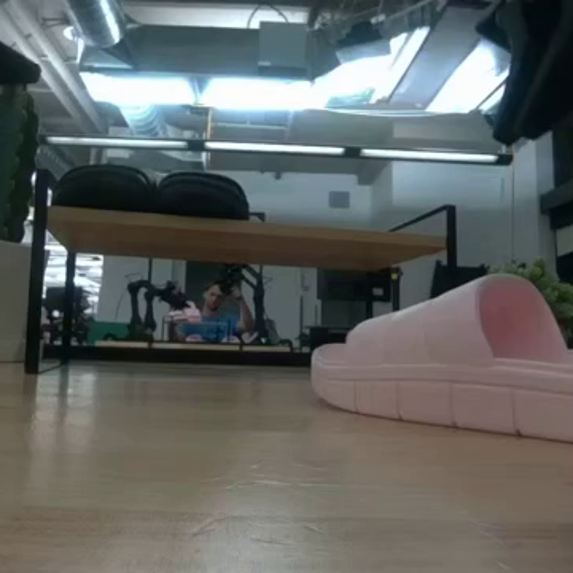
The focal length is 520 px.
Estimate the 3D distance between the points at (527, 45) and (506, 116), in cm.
3.9
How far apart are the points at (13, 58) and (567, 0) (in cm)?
35.1
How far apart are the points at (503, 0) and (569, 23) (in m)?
0.084
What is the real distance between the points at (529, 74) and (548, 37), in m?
0.022
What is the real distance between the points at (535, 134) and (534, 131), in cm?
0.2
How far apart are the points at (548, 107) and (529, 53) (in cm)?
4.9
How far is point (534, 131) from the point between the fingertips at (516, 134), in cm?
1.6
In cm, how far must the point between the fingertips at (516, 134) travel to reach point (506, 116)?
1.6
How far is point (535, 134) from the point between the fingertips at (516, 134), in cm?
1.6
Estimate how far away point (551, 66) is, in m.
0.240
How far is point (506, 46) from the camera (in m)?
0.339
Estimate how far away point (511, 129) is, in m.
0.276
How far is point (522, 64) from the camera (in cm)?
27.3
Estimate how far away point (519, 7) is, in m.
0.277
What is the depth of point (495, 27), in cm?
33.7
